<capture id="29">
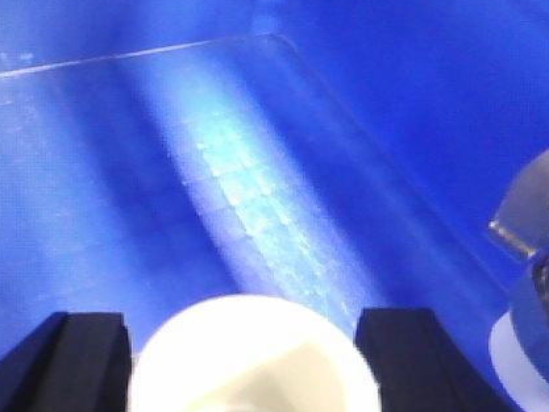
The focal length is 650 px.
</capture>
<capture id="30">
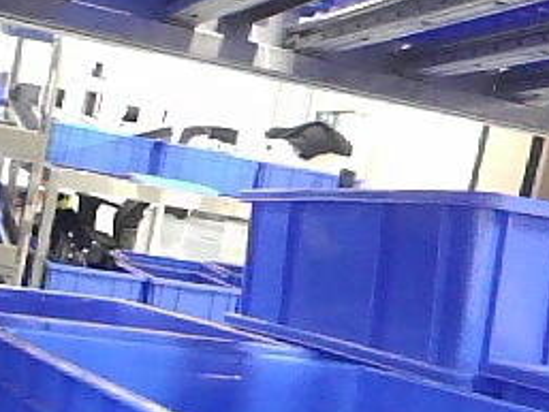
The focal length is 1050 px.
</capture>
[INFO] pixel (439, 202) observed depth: 95 cm.
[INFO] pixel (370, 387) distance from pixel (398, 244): 23 cm.
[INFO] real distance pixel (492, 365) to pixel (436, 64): 44 cm.
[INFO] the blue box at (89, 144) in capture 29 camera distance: 35 cm.
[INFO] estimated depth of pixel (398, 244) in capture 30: 100 cm.
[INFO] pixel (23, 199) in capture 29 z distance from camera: 32 cm.
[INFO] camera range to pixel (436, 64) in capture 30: 125 cm.
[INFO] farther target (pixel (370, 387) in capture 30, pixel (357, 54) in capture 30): Pixel (357, 54) in capture 30.
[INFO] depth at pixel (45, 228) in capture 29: 31 cm.
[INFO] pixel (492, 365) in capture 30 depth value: 92 cm.
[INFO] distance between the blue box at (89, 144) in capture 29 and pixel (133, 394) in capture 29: 27 cm.
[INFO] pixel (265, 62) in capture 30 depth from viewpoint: 121 cm.
